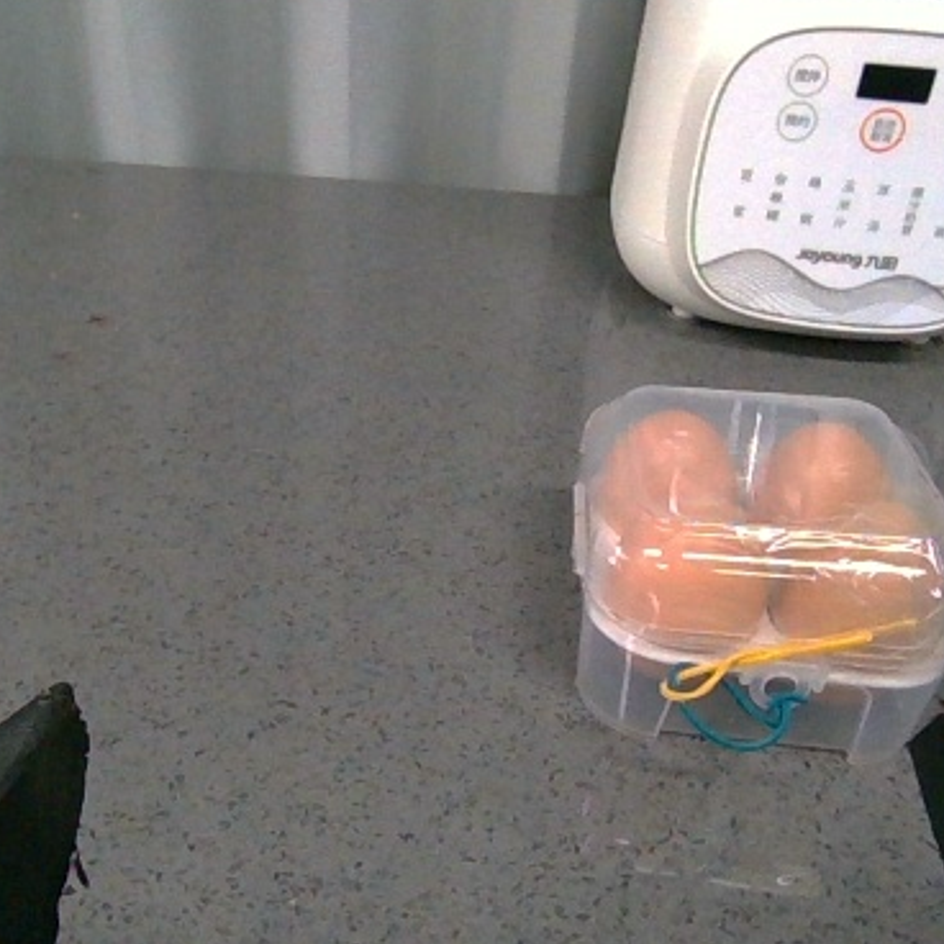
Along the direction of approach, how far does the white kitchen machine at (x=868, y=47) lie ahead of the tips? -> 0.405 metres
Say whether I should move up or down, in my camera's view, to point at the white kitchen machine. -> up
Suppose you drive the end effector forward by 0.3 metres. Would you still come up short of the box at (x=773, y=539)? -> no
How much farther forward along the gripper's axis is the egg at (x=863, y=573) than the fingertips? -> 0.140 metres
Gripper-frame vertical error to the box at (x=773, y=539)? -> down: 0.073 metres
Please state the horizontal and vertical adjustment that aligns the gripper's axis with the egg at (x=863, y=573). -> right: 0.107 metres, down: 0.075 metres
